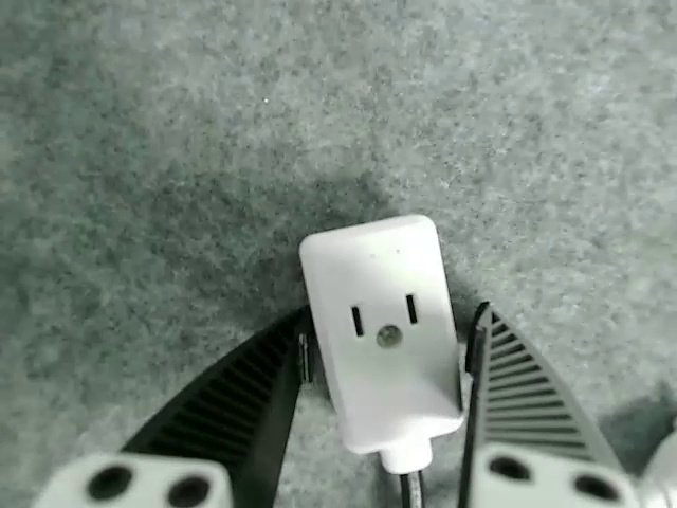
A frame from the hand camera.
**Could you estimate how far the point at [654, 24] is from the camera? No need to be exact. Don't use digits.**
twelve centimetres

**Straight-line distance, the white outlet socket at [376, 307] to the grey counter at [160, 127]? No need to be exact. Don't use digits.**
six centimetres

**What's the depth to the white outlet socket at [376, 307]? No need to be exact. Don't use digits.**
nine centimetres

**Find out if the grey counter at [160, 127] is farther than 8 centimetres from the camera
Yes or no?**
yes

**distance camera the point at [216, 94]
No need to be exact. Don't use digits.**
eleven centimetres

**Is the point at [486, 165] set back farther from the camera than the point at [147, 483]? Yes or no?**
yes

**I want to know how far the point at [580, 55] is from the camera. No need to be exact. Don't use digits.**
twelve centimetres

**Estimate the distance between the camera and the point at [217, 33]. No need to be exact. Don't use digits.**
eleven centimetres

